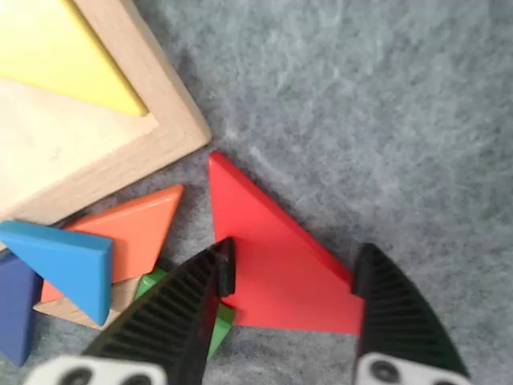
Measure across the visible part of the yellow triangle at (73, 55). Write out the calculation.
Physical span ≈ 2.2 cm
Opposite edges: (62, 93), (84, 18)
Span in pixels = √((84 − 62)² + (93 − 18)²) = 78 px
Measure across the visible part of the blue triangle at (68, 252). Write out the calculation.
Physical span ≈ 2.1 cm
Opposite edges: (46, 279), (84, 234)
Span in pixels = √((84 − 46)² + (279 − 234)²) = 59 px
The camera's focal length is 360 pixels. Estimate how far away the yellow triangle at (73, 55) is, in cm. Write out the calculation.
Depth = focal length × physical span ÷ span in pixels = 360 × 2.2 ÷ 78 = 10.2 cm
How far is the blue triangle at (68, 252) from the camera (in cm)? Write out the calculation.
Depth = focal length × physical span ÷ span in pixels = 360 × 2.1 ÷ 59 = 12.8 cm
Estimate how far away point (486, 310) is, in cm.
14.3
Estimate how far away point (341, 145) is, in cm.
11.3
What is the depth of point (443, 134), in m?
0.111
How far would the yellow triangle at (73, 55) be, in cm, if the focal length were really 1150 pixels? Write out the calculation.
Depth = focal length × physical span ÷ span in pixels = 1150 × 2.2 ÷ 78 = 32.4 cm
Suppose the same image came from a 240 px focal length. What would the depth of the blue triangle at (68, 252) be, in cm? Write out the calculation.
Depth = focal length × physical span ÷ span in pixels = 240 × 2.1 ÷ 59 = 8.5 cm
